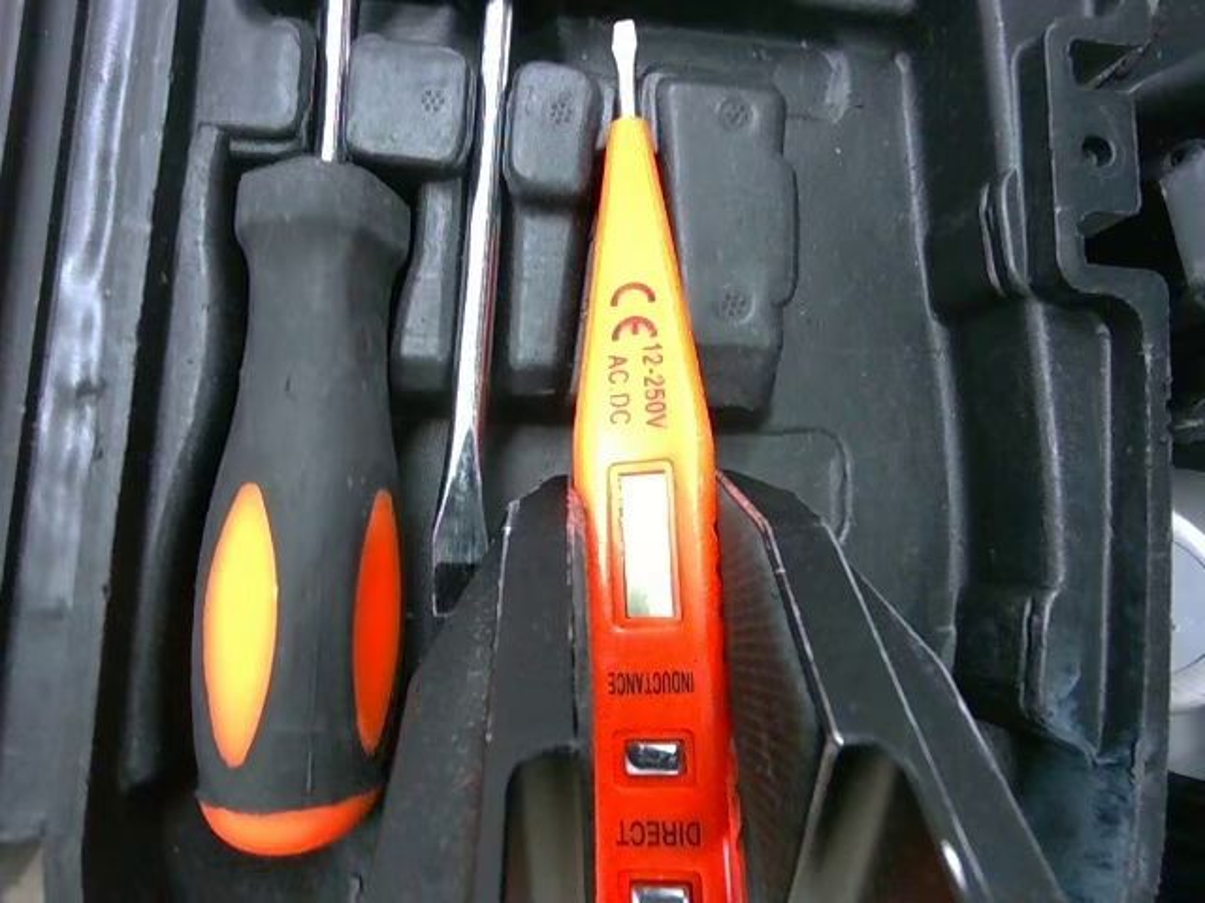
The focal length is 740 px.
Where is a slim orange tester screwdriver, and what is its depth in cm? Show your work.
Pixel: (639, 360)
Edge pixels: (572, 468), (717, 459)
Apparent size = sqrt((717 - 572)**2 + (468 - 459)**2) = 145 px
Actual size ~ 1.8 cm
Depth = focal length * actual size / apparent size = 740 * 1.8 / 145 = 9.2 cm
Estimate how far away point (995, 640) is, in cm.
10.9
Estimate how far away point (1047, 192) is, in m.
0.107
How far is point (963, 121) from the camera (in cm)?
12.0
